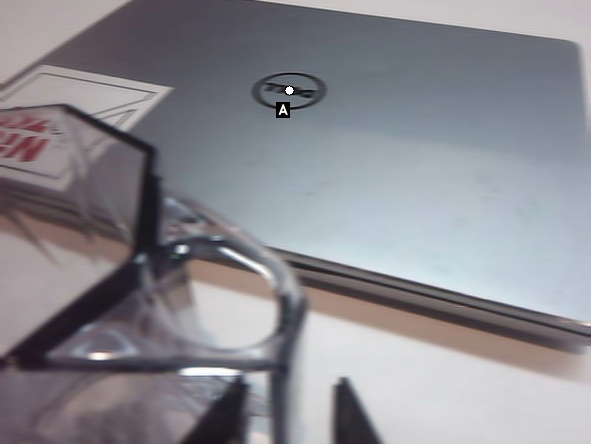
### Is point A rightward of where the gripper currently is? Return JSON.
{"answer": false}

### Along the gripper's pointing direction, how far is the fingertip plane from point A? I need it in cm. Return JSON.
{"answer_cm": 20.8}

